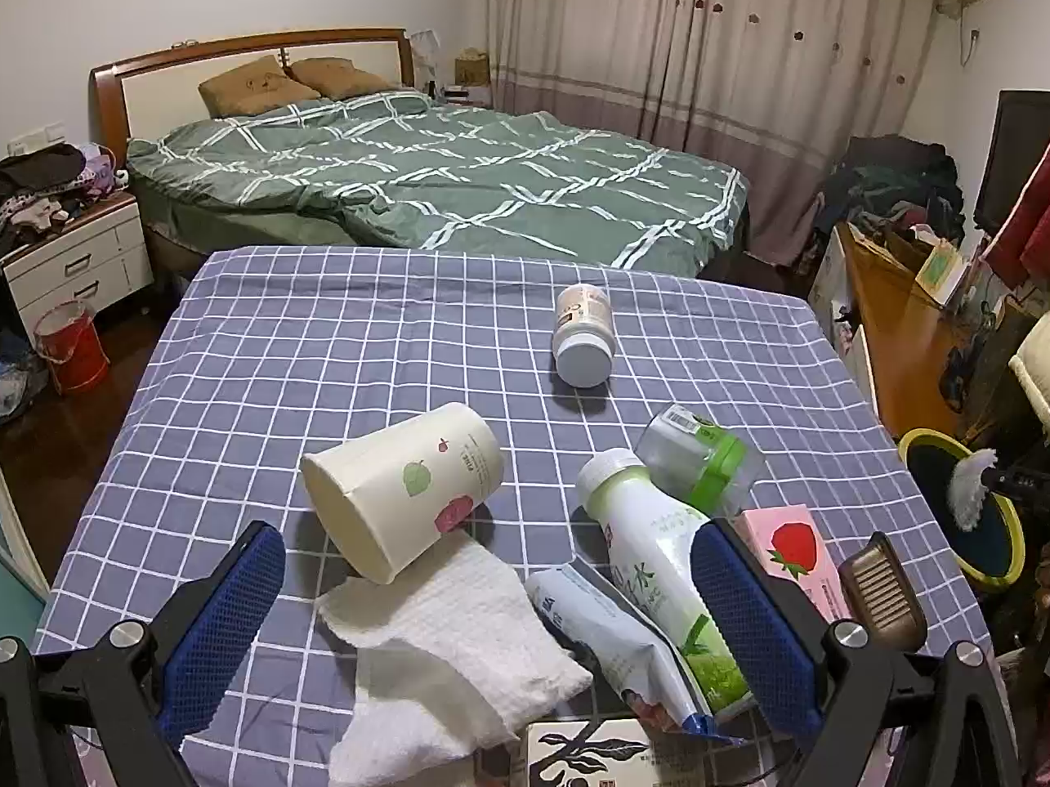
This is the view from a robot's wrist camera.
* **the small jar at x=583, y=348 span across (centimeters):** 4
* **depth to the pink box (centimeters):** 22
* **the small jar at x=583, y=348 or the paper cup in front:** paper cup
